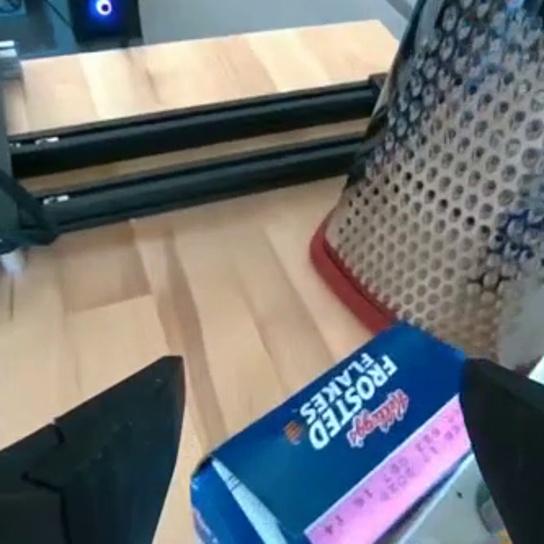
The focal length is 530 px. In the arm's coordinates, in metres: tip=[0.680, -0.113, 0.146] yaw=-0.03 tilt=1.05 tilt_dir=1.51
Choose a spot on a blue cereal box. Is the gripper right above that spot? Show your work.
Blue cereal box: pixel (304, 489)
Where the gripper would land: (315, 434)
Offset right in the picture ~ -0.004 m
Offset up in the picture ~ -0.013 m
Picture right, in the arm's axes = (cos(yaw), sin(yaw)) = (cos(-0.03), sin(-0.03)) = (1.000, -0.030)
Picture up, in the arm's axes = (-sin(yaw), cos(yaw)) = (0.030, 1.000)
Move = offset right * picture right + offset up * picture up = -0.004 * (1.000, -0.030) + (-0.013) * (0.030, 1.000) = (-0.004, -0.013) m
New position = tip + move = (0.680, -0.113) + (-0.004, -0.013) = (0.676, -0.126) m
Length of the move = sqrt((-0.004)**2 + (-0.013)**2) = 0.014 m
Lined up (within 0.02 m)? 0.014 < 0.02, so yes
